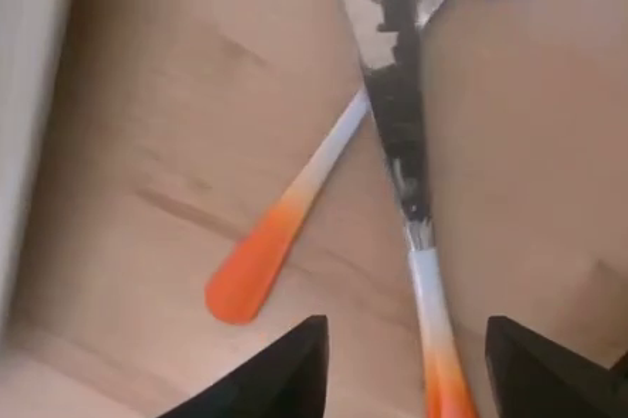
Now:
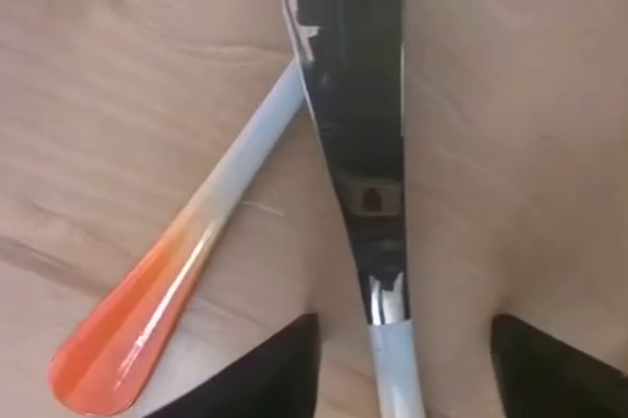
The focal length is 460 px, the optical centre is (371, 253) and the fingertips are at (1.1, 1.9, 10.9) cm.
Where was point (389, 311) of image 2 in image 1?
[420, 240]
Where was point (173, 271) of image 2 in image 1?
[285, 222]
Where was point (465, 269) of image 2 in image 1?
[475, 224]
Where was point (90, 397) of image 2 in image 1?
[227, 309]
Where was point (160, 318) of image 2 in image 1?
[275, 253]
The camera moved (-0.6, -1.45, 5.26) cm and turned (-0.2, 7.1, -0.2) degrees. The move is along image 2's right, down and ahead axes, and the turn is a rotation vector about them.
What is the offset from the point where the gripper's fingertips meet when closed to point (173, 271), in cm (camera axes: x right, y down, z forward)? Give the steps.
Same point in image 1: (285, 222)
Lens distortion: small
Corrected for the turn = (285, 222) rotated by (0.2, -7.1, 0.2) degrees = (224, 219)
Parallax in y = 219 - 271 = -52 px
Pixels from centre = 219 - 253 = -34 px
Depth = (focal length * move down - pixels from centre * move ahead) / parallax = (460 * (-1.45) - (-34) * 5.26) / (-52) = (-667 - (-178.84)) / (-52) = -488.16 / (-52) = 9.4 cm
Right of the camera = (x - centre x) * depth / focal length = (173 - 371) * 9.4 / 460 = -4.0 cm
Down from the camera = (y - centre y) * depth / focal length = (271 - 253) * 9.4 / 460 = 0.4 cm
Offset = (right, down, depth) - fingertips = (-4.0, 0.4, 9.4) - (1.1, 1.9, 10.9) = (-5.1, -1.5, -1.5) cm
Between the fingers? no
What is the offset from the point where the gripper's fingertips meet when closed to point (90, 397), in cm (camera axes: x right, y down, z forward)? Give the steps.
Same point in image 1: (227, 309)
Lens distortion: small
Corrected for the turn = (227, 309) rotated by (0.2, -7.1, 0.2) degrees = (161, 309)
Parallax in y = 309 - 397 = -88 px
Pixels from centre = 309 - 253 = 56 px
Depth = (focal length * move down - pixels from centre * move ahead) / parallax = (460 * (-1.45) - 56 * 5.26) / (-88) = (-667 - 294.56) / (-88) = -961.56 / (-88) = 10.9 cm
Right of the camera = (x - centre x) * depth / focal length = (90 - 371) * 10.9 / 460 = -6.7 cm
Down from the camera = (y - centre y) * depth / focal length = (397 - 253) * 10.9 / 460 = 3.4 cm
Offset = (right, down, depth) - fingertips = (-6.7, 3.4, 10.9) - (1.1, 1.9, 10.9) = (-7.8, 1.5, 0.0) cm
Between the fingers? no
